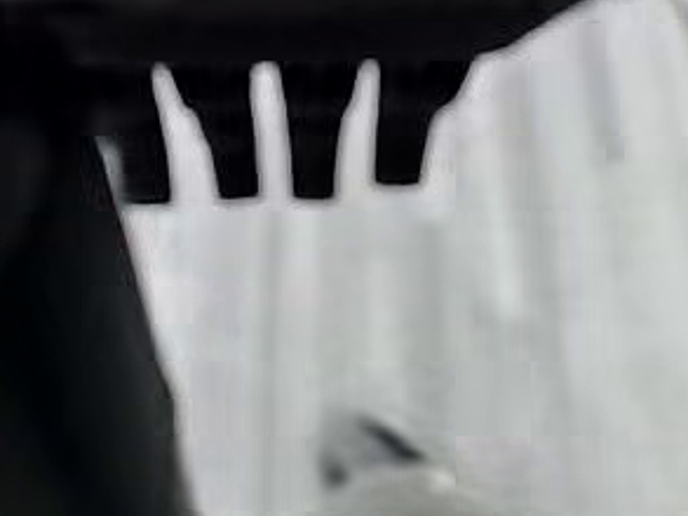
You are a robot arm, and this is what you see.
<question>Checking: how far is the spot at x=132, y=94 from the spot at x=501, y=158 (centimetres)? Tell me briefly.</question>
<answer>Best guess: 64.8 centimeters.</answer>
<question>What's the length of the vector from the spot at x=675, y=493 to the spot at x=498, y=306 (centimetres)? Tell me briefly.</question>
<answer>20.4 centimeters or so.</answer>
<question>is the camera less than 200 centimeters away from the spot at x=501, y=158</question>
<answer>Yes</answer>
